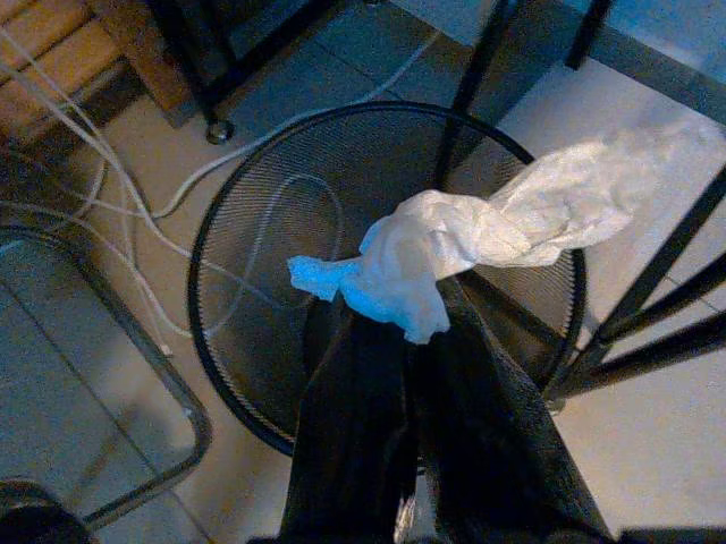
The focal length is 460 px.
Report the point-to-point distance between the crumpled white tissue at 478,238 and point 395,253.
1.6 cm.
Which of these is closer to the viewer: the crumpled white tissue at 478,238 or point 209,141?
The crumpled white tissue at 478,238.
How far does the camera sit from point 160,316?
59.3 cm.
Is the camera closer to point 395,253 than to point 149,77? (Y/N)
Y.
